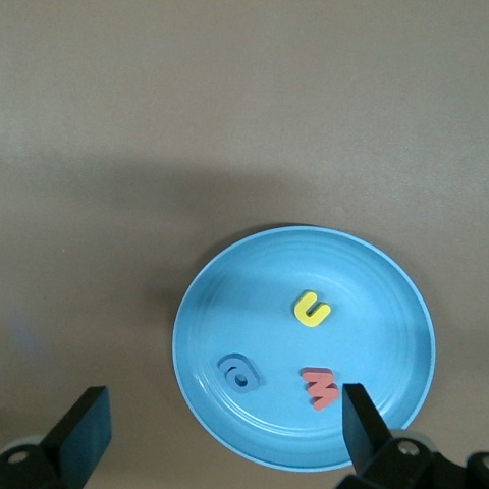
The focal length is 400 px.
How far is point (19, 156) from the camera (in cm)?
31.8
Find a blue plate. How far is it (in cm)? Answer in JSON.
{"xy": [245, 351], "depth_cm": 32.2}
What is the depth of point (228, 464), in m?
0.345
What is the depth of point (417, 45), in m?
0.277
